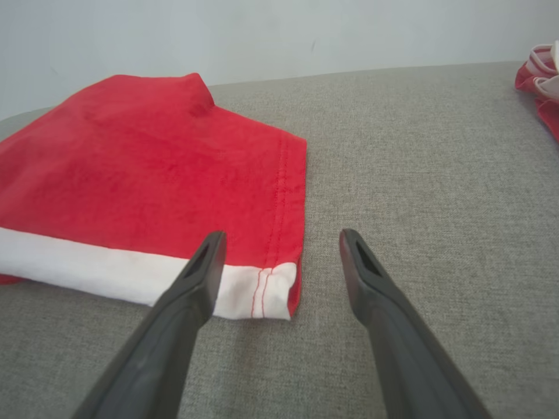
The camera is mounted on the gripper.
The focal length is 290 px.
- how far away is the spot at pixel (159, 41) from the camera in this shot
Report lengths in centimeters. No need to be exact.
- 53 centimeters.
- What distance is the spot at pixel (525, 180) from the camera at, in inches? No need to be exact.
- 6 inches.
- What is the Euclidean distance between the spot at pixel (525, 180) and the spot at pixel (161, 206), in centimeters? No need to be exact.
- 21 centimeters.
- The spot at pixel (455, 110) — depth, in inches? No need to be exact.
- 9 inches.
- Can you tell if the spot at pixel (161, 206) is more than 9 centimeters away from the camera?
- Yep.
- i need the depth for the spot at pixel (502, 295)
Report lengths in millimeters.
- 119 millimeters.
